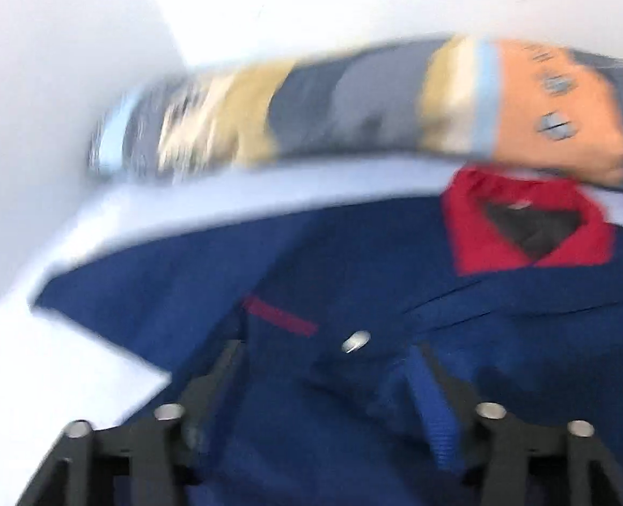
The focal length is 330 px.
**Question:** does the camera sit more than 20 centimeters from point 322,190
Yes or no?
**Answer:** Yes.

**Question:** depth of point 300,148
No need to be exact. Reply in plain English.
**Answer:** 46 centimeters or so.

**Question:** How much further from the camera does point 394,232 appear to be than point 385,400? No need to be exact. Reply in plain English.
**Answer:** About 13 centimeters.

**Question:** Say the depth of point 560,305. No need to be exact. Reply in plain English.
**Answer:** Approximately 19 centimeters.

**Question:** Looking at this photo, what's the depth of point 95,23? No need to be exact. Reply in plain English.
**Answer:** It's 61 centimeters away.

